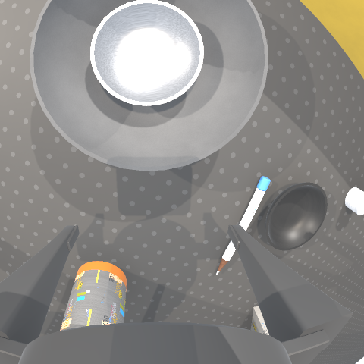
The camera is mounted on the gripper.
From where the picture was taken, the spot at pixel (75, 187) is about 8 inches away.
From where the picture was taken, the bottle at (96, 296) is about 8 inches away.
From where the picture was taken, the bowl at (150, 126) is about 7 inches away.
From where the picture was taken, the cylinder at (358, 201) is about 10 inches away.
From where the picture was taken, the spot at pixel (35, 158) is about 8 inches away.
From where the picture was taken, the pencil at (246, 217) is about 9 inches away.
